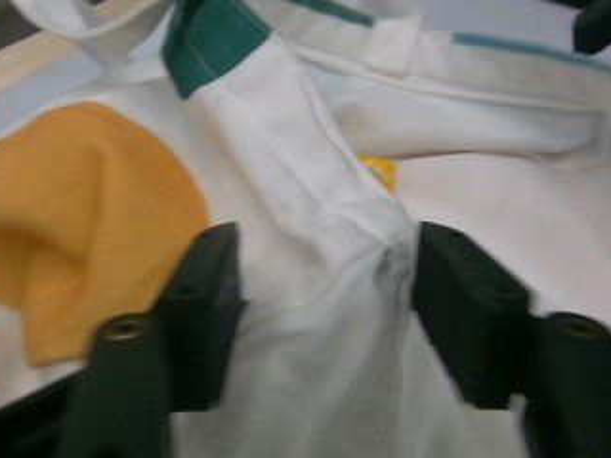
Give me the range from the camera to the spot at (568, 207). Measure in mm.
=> It's about 214 millimeters away.
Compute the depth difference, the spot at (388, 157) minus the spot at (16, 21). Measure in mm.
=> Approximately -1223 millimeters.
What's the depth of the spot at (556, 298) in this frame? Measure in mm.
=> 176 millimeters.
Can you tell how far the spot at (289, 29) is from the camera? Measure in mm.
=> Somewhere near 218 millimeters.
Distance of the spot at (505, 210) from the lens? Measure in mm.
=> It's about 202 millimeters away.
